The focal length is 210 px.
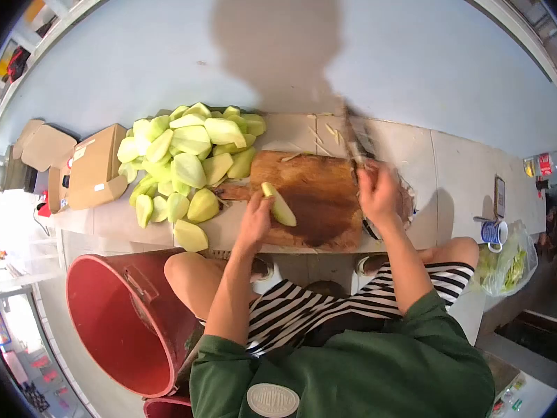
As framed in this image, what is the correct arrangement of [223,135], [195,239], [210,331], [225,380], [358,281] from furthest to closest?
[358,281] > [195,239] > [223,135] > [210,331] > [225,380]

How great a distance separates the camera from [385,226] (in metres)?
0.353

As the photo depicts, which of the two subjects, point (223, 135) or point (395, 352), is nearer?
point (395, 352)

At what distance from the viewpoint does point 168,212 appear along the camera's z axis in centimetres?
52.8

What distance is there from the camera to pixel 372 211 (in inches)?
13.94

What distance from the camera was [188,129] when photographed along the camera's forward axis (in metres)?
0.466

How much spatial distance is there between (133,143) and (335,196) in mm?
595

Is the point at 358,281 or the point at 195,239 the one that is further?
the point at 358,281

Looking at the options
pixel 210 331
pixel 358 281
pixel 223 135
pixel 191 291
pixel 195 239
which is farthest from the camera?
pixel 358 281

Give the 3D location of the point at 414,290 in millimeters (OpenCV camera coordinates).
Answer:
(266, 163, 337)

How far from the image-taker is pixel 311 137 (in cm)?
55.9

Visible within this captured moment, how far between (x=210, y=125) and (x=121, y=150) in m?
0.330

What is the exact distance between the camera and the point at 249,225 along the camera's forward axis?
38.9cm

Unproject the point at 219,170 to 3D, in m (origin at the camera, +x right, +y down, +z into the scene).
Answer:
(-0.153, -0.100, 0.532)

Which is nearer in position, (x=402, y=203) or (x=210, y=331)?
(x=210, y=331)

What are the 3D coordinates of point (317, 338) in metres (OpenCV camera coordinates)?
(0.075, 0.261, 0.367)

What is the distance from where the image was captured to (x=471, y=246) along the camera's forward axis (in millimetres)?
401

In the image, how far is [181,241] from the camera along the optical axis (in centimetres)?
53.1

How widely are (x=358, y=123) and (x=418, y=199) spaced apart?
411 mm

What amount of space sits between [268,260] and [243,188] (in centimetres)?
42.9

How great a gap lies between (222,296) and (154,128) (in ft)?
1.422

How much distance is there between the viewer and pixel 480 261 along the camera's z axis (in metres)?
0.598

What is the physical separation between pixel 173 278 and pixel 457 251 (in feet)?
2.296
